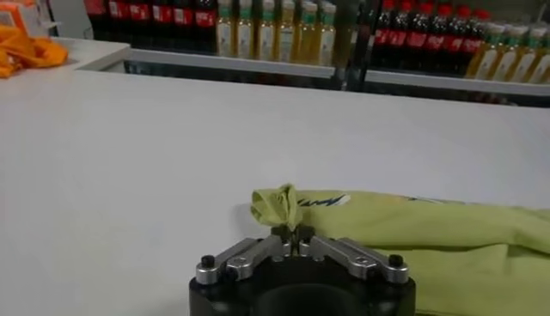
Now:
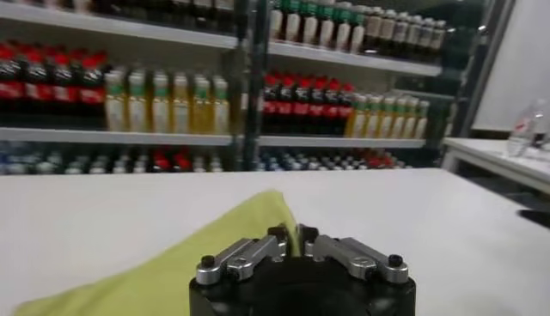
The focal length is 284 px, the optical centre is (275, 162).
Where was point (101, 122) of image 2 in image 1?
[212, 47]
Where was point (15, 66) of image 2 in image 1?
out of view
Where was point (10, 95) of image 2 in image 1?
[140, 17]
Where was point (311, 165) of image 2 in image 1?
hidden
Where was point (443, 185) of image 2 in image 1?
out of view
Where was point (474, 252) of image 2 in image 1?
out of view
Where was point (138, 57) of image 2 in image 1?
out of view
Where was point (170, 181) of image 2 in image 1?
[291, 94]
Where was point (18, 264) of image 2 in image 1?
[179, 140]
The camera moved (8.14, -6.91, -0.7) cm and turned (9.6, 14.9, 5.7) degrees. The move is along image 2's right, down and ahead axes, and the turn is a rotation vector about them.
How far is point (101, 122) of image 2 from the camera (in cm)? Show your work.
Match in image 1: (212, 47)
Lens distortion: small
Without the rotation = (212, 47) rotated by (-9.6, -14.9, -5.7) degrees = (124, 102)
Parallax in x = 124 − 101 = 23 px
Pixels from centre = 124 − 275 = -151 px
Depth = (focal length × move right − pixels from centre × move ahead) ÷ parallax = (284 × 8.14 − (-151) × (-0.7)) ÷ 23 = (2311.76 − 105.7) ÷ 23 = 2206.06 ÷ 23 = 95.9 cm
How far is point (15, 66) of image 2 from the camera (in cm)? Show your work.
Match in image 1: out of view, so can't triangulate
Depth ≈ 83.8 cm
